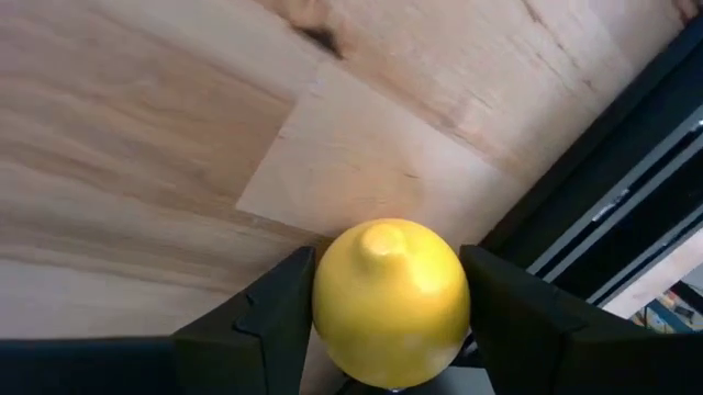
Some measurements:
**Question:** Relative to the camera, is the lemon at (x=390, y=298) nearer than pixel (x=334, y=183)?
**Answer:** Yes

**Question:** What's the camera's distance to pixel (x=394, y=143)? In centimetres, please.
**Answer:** About 11.2 centimetres

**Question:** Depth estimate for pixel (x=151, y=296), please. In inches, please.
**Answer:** About 4.8 inches

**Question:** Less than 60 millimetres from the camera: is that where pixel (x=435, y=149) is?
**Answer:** No

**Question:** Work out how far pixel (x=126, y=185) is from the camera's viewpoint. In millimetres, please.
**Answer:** About 97 millimetres

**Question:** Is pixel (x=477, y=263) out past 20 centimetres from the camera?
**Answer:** No

